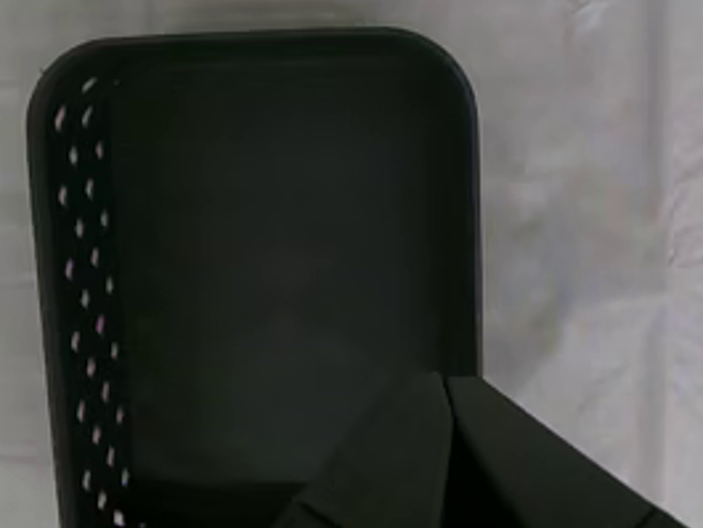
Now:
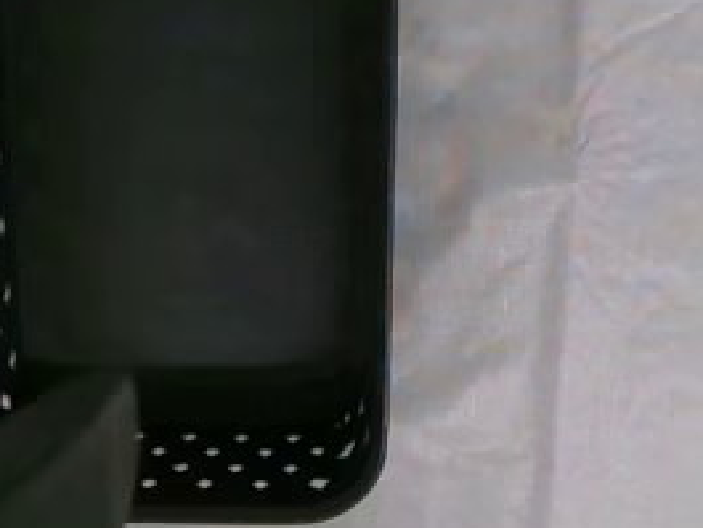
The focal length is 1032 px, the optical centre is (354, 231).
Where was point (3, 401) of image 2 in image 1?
[117, 519]
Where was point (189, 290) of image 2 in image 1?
[290, 408]
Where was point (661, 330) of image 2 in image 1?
out of view
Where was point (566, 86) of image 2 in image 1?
[651, 201]
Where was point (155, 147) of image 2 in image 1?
[255, 272]
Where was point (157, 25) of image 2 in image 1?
[255, 158]
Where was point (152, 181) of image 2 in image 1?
[253, 305]
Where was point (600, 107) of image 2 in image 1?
[687, 220]
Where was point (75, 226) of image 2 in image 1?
[182, 349]
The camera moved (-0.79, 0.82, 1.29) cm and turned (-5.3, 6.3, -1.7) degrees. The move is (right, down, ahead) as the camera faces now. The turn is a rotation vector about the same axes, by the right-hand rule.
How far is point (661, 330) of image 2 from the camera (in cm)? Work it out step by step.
Match in image 1: out of view, so can't triangulate
Depth by eye ≈ 37.0 cm
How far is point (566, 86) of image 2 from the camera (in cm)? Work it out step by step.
Match in image 1: (651, 201)
Lens distortion: small
Corrected for the turn = (651, 201) rotated by (5.3, -6.3, 1.7) degrees = (535, 114)
Shift in x = 535 − 566 = -31 px
Pixels from centre = 535 − 354 = 181 px
Depth = (focal length × move right − pixels from centre × move ahead) ÷ shift = (1032 × (-0.79) − 181 × 1.29) ÷ (-31) = (-815.28 − 233.49) ÷ (-31) = -1048.77 ÷ (-31) = 33.8 cm
